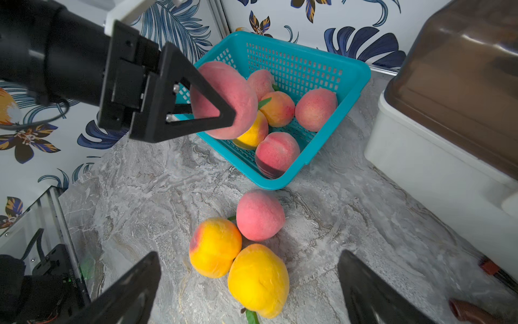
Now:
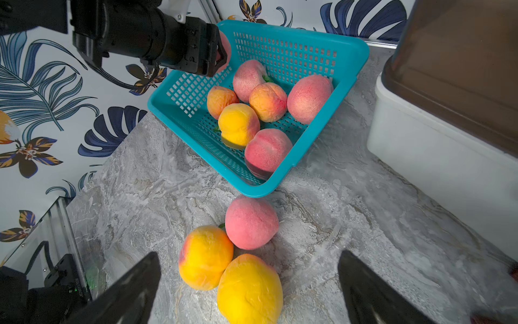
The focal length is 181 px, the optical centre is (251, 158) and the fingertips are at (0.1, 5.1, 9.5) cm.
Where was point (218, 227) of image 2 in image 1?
[228, 220]
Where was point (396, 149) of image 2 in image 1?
[391, 157]
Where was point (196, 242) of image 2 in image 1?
[209, 230]
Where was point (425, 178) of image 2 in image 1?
[414, 183]
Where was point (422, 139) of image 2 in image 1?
[414, 148]
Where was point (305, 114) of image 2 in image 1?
[312, 122]
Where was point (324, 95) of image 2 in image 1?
[330, 107]
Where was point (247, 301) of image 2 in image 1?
[260, 283]
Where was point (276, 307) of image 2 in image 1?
[284, 291]
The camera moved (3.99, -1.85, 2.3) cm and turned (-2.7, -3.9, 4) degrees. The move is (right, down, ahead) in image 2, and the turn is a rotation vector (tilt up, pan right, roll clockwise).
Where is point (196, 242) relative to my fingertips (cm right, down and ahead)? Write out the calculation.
In image 1: (209, 230)
Lens distortion: small
Corrected for the turn = (209, 230) rotated by (2.7, 3.9, -4) degrees = (227, 222)
Disparity in x = 227 − 196 = 31 px
Pixels from centre = 227 − 251 = -24 px
Depth = (focal length × move right − pixels from centre × move ahead) ÷ disparity = (181 × 3.99 − (-24) × 2.3) ÷ 31 = (722.19 − (-55.2)) ÷ 31 = 777.39 ÷ 31 = 25.1 cm
Right of the camera ≈ -7.6 cm
Down from the camera ≈ 10.8 cm
From the fingertips = (right, down, depth) − fingertips = (-7.6, 10.8, 25.1) − (0.1, 5.1, 9.5) = (-7.7, 5.7, 15.6) cm
Between the fingers? no
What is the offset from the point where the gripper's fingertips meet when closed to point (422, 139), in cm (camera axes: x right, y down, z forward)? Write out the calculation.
In image 1: (414, 148)
Lens distortion: small, but non-square pixels can throw off triangulation
Depth ≈ 18.1 cm
Right of the camera ≈ 17.1 cm
Down from the camera ≈ -1.7 cm
From the fingertips = (right, down, depth) − fingertips = (17.1, -1.7, 18.1) − (0.1, 5.1, 9.5) = (17.0, -6.8, 8.6) cm
Between the fingers? no
